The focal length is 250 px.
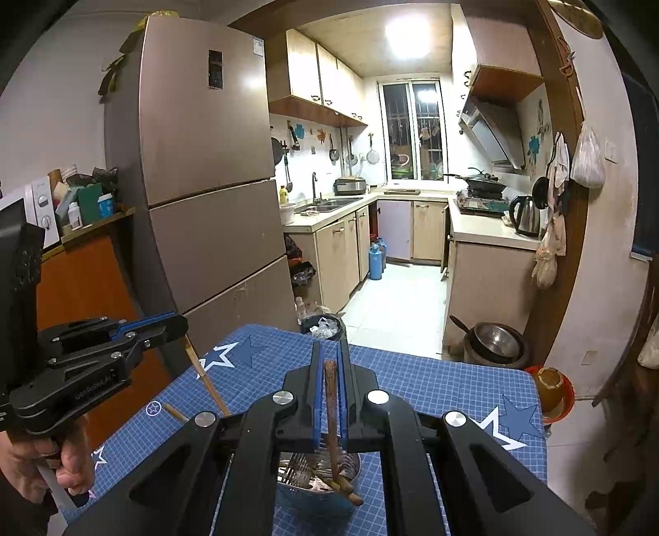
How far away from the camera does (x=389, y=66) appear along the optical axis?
1.99 meters

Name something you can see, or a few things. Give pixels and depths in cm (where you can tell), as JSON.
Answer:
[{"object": "metal pot", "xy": [494, 342], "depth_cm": 111.3}, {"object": "loose chopstick", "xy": [175, 412]}, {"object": "tall fridge", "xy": [197, 185], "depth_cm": 68.1}, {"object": "table", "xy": [473, 391], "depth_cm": 39.8}]

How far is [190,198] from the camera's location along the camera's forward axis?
667 mm

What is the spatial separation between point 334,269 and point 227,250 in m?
1.04

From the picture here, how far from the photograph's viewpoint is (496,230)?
113.5cm

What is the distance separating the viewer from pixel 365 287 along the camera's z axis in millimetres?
2407

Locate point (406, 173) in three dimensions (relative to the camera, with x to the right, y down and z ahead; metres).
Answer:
(0.975, -1.341, 2.885)

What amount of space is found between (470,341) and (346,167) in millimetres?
2558

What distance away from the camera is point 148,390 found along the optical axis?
78.6cm

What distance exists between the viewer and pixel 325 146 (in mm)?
2544

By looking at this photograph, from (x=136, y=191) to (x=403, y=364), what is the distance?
0.88m

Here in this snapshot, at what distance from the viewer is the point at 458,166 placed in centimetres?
247.3

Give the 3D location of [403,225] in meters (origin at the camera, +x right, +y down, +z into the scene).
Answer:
(0.798, -0.595, 2.603)

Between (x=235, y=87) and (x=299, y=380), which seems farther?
(x=235, y=87)

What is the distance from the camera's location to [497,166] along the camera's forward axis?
167.9cm

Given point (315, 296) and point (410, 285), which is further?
point (410, 285)

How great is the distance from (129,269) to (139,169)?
554 mm

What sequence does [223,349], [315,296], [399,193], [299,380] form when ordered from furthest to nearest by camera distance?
1. [399,193]
2. [315,296]
3. [223,349]
4. [299,380]
